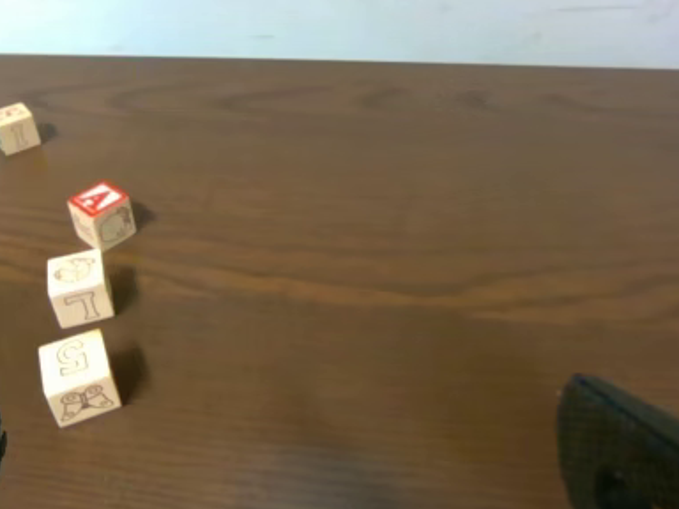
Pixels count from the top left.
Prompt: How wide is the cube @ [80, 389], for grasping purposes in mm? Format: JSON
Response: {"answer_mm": 30}

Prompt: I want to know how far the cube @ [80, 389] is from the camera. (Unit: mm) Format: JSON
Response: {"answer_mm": 263}

